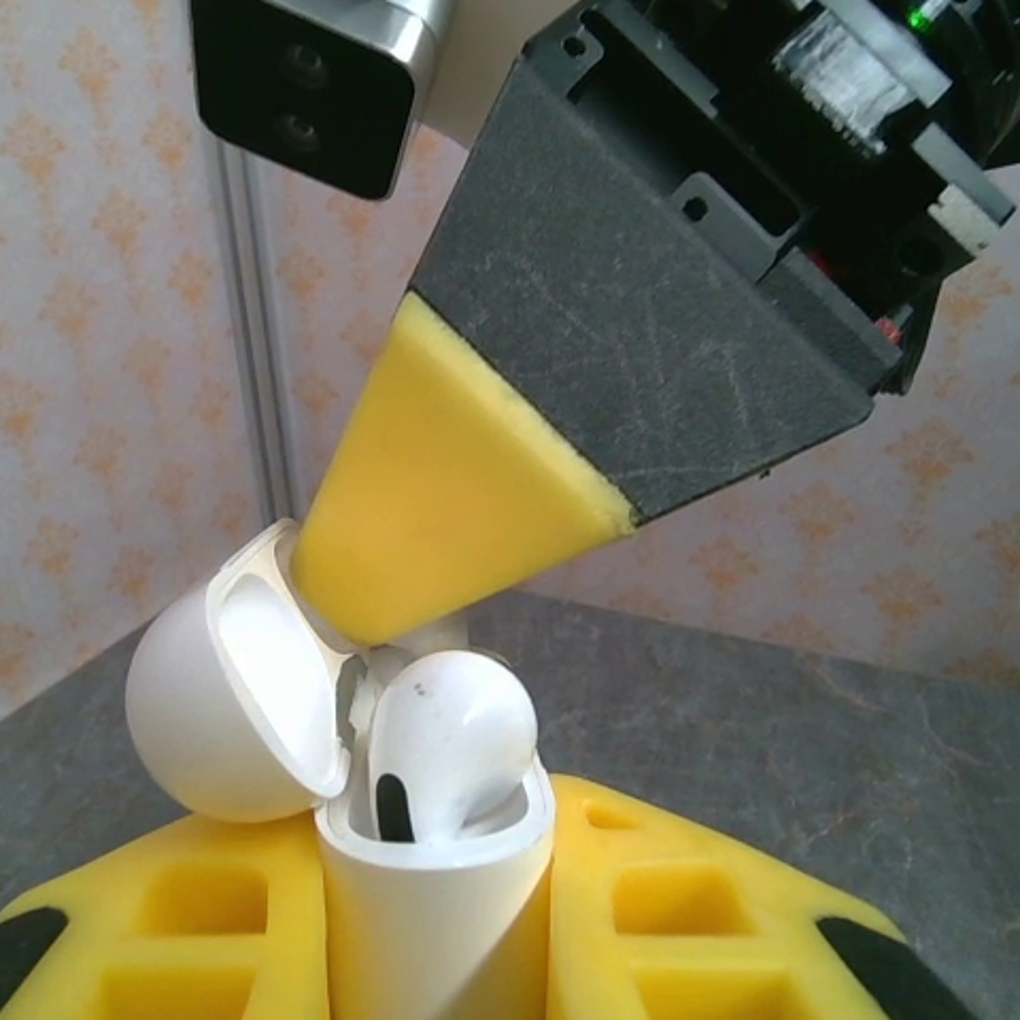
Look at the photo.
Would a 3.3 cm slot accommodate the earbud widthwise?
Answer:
Yes
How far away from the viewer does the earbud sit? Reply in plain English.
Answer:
Around 7.1 cm.
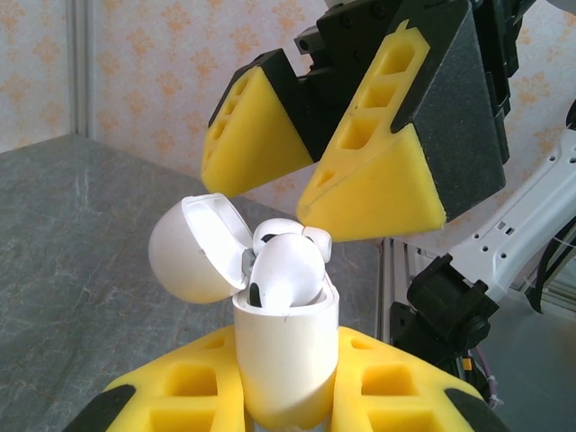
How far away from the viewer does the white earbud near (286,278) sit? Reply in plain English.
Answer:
Around 7.1 cm.
